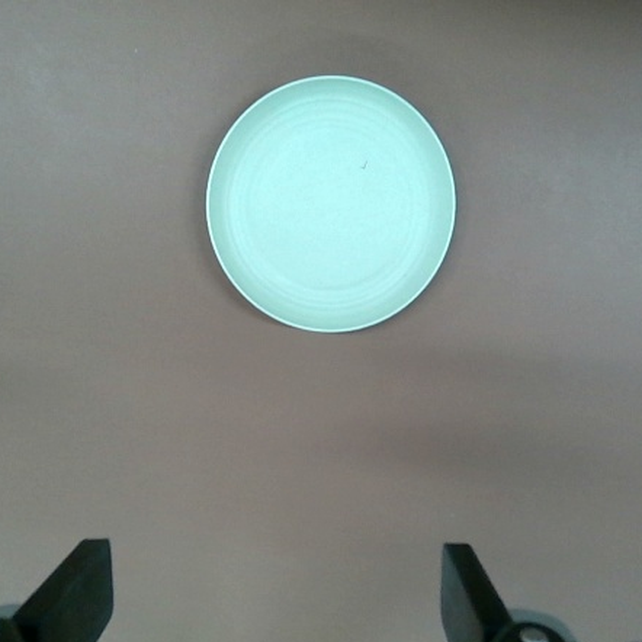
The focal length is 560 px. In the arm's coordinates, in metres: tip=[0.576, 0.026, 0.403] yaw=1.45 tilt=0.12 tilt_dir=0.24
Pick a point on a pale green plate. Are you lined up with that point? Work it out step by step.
Pale green plate: pixel (330, 196)
Spot straight below the gripper: (286, 324)
Error right in the image ≈ 0.044 m
Error up in the image ≈ 0.117 m
Image right, in the arm's axes = (cos(yaw), sin(yaw)) = (cos(1.45), sin(1.45)) = (0.121, 0.993)
Image up, in the arm's axes = (-sin(yaw), cos(yaw)) = (-0.993, 0.121)
Move = error right × image right + error up × image up = 0.044 × (0.121, 0.993) + 0.117 × (-0.993, 0.121) = (-0.111, 0.058) m
Goal = tip + move = (0.576, 0.026) + (-0.111, 0.058) = (0.465, 0.084) m
Distance to move = √((-0.111)² + 0.058²) = 0.125 m
Lined up (within 0.02 m)? 0.125 ≥ 0.02, so no
